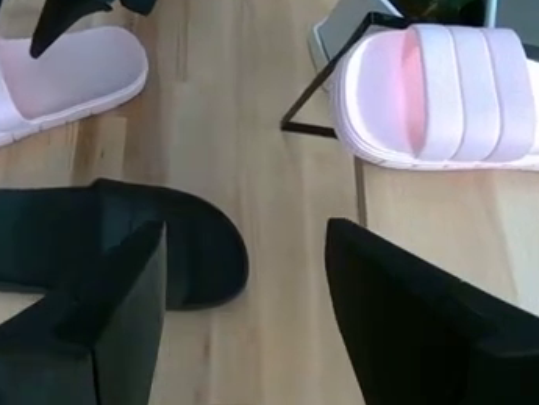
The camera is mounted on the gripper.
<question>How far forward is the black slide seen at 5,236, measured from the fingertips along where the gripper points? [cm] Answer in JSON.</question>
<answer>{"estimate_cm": 25.0}</answer>
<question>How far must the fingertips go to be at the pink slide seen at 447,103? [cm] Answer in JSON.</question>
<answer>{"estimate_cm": 25.8}</answer>
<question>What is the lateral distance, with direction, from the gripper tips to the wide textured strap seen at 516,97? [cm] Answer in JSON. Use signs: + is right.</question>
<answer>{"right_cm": 18.6}</answer>
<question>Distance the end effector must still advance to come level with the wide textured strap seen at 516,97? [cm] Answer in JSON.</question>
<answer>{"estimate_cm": 21.6}</answer>
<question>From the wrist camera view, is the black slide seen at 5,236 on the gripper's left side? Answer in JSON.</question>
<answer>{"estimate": true}</answer>
